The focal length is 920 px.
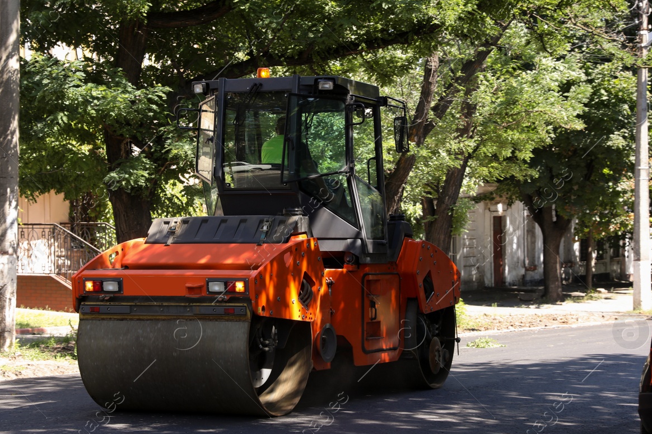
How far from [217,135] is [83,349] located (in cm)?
282

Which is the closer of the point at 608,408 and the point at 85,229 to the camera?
the point at 608,408

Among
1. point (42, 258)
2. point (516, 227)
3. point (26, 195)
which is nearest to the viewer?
point (26, 195)

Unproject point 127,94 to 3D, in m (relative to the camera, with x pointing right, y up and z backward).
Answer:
(-2.92, 1.80, -13.50)

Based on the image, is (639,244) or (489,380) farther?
(639,244)

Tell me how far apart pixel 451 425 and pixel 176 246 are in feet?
10.3

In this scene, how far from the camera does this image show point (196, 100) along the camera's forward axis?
1389 cm

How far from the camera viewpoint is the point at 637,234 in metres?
24.2

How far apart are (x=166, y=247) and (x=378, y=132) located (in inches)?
119

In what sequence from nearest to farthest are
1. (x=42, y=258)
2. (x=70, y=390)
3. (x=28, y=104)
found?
(x=70, y=390) → (x=28, y=104) → (x=42, y=258)

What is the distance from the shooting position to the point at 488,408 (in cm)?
974

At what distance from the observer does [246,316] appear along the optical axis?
26.5 ft

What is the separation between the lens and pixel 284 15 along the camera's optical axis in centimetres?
1439

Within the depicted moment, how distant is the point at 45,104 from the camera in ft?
44.8

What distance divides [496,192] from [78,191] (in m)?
18.3

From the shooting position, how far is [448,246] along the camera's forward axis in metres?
23.8

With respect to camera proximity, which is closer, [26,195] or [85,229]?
[26,195]

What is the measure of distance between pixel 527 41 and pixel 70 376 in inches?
557

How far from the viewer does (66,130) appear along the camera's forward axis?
1414 cm

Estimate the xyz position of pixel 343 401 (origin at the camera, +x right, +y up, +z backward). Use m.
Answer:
(0.19, -2.02, -10.11)

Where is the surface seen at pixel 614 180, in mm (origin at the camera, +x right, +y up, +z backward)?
(8990, 1127, -29195)

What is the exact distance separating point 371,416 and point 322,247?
5.98 feet

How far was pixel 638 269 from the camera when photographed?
24407 mm
